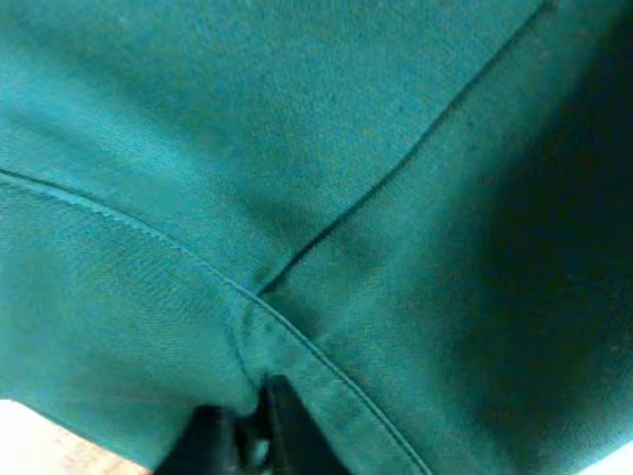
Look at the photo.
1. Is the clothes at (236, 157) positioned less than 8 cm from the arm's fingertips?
yes
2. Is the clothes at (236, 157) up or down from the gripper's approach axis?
up
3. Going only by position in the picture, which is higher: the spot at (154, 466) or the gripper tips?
the gripper tips
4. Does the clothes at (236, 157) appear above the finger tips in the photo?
yes
